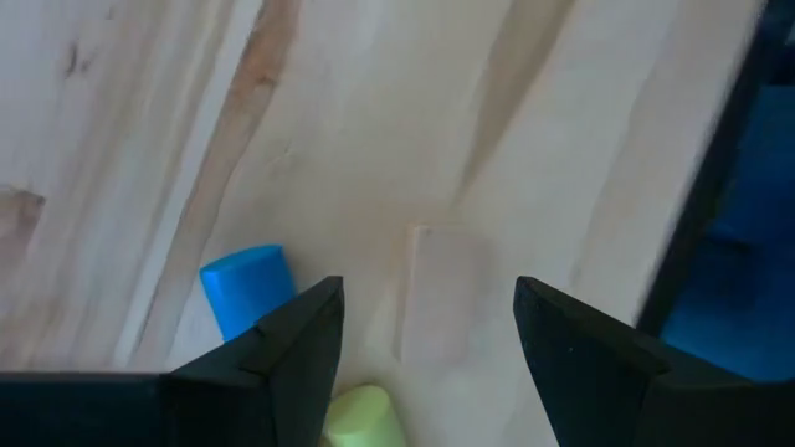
- Can you estimate how long the tan block at pixel (434, 298) is, in m? Digits only.
= 0.072
- Please determine how far apart the green block at pixel (362, 416) and the blue block at pixel (246, 288) are. Report lengths in m. Digits only.
= 0.076
- How far away from the viewer does the green block at pixel (362, 416) sit, in m? Digits only.
= 0.173
